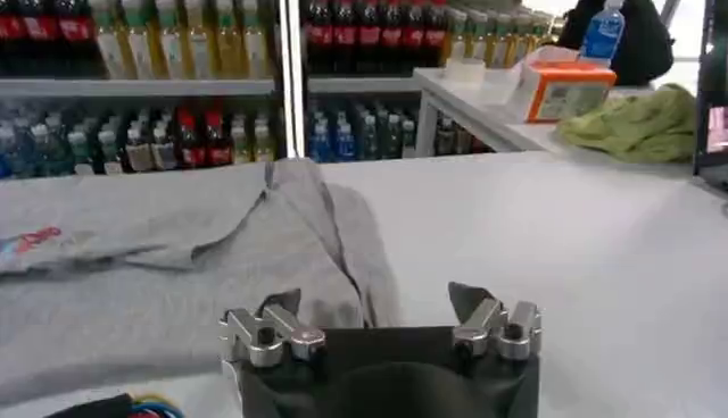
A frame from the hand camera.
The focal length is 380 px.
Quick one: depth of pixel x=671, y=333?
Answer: 0.258m.
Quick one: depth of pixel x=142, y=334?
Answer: 0.230m.
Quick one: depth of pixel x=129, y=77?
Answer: 1.007m.
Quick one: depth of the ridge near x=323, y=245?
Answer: 0.318m.
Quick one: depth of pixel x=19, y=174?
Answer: 1.045m.
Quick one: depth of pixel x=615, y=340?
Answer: 0.250m.
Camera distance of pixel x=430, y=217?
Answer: 0.368m.
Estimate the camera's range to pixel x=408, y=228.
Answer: 0.350m.
